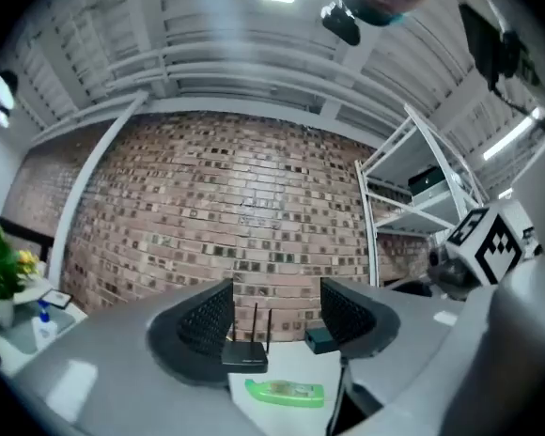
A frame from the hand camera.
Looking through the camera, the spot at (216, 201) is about 78.7 cm away.
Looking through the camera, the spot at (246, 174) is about 87.4 cm away.
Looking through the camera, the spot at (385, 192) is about 103.6 cm away.
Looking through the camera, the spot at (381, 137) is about 150.2 cm away.
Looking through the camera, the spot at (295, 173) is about 93.3 cm away.
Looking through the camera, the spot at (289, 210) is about 84.1 cm away.
